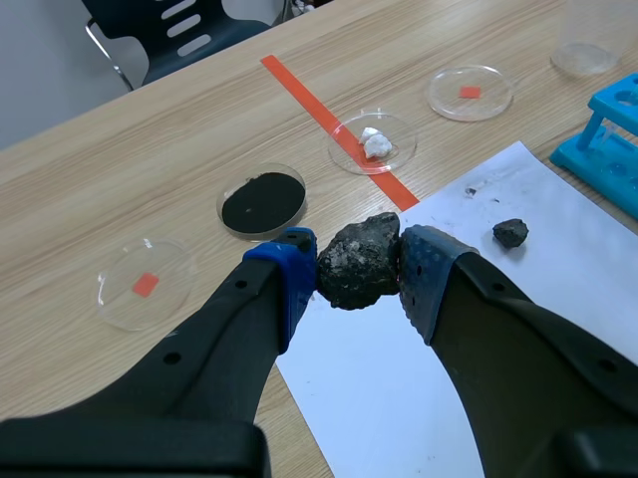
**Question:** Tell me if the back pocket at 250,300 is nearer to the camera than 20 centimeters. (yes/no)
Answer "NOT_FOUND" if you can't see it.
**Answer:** NOT_FOUND

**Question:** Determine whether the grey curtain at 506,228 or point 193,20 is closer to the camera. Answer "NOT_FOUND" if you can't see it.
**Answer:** NOT_FOUND

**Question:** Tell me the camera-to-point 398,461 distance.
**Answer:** approximately 25.2 centimeters

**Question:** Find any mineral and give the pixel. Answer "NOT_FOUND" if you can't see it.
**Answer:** 359,261

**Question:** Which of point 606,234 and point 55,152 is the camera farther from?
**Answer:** point 55,152

